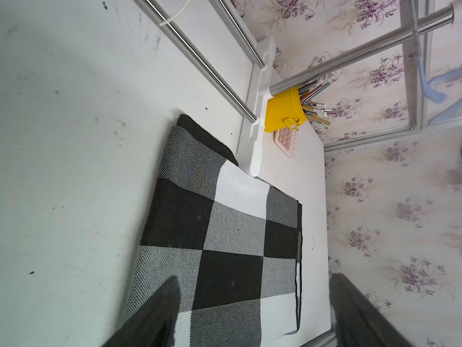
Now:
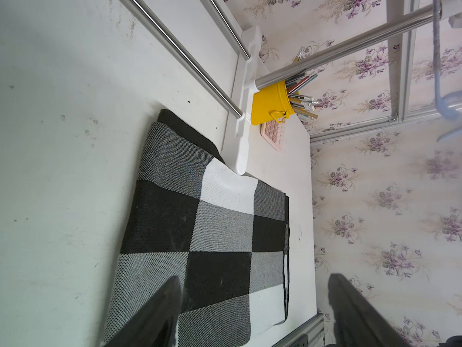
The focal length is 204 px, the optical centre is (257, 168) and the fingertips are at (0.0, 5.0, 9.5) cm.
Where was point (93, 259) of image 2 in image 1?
[116, 249]
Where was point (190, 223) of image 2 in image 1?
[205, 222]
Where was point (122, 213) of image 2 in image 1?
[142, 208]
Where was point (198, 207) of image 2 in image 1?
[213, 208]
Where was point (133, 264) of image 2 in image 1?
[151, 256]
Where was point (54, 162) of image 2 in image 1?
[87, 159]
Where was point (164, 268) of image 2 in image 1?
[179, 263]
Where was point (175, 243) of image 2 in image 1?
[190, 241]
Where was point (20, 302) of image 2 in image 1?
[53, 282]
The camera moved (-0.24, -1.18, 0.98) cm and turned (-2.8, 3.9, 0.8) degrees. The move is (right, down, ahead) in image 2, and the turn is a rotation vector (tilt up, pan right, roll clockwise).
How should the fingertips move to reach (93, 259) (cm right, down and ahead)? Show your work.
Match in image 1: (116, 249)
Lens distortion: small
Without the rotation = (116, 249) rotated by (2.8, -3.9, -0.8) degrees = (99, 244)
Shift in y = 244 - 259 = -15 px
Pixels from centre = 244 - 168 = 76 px
Depth = (focal length * move down - pixels from centre * move ahead) / shift = (204 * (-1.18) - 76 * 0.98) / (-15) = (-240.72 - 74.48) / (-15) = -315.2 / (-15) = 21.0 cm
Right of the camera ~ -16.9 cm
Down from the camera ~ 8.9 cm
Offset = (right, down, depth) - fingertips = (-16.9, 8.9, 21.0) - (0.0, 5.0, 9.5) = (-16.9, 3.9, 11.5) cm
Would closing now pinch that exact spot? no
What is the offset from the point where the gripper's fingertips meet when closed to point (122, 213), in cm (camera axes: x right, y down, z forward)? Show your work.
Match in image 1: (142, 208)
Lens distortion: small
Without the rotation = (142, 208) rotated by (2.8, -3.9, -0.8) degrees = (125, 201)
Shift in y = 201 - 213 = -12 px
Pixels from centre = 201 - 168 = 33 px
Depth = (focal length * move down - pixels from centre * move ahead) / shift = (204 * (-1.18) - 33 * 0.98) / (-12) = (-240.72 - 32.34) / (-12) = -273.06 / (-12) = 22.8 cm
Right of the camera ~ -15.2 cm
Down from the camera ~ 4.7 cm
Offset = (right, down, depth) - fingertips = (-15.2, 4.7, 22.8) - (0.0, 5.0, 9.5) = (-15.2, -0.3, 13.3) cm
Would closing now pinch that exact spot? no
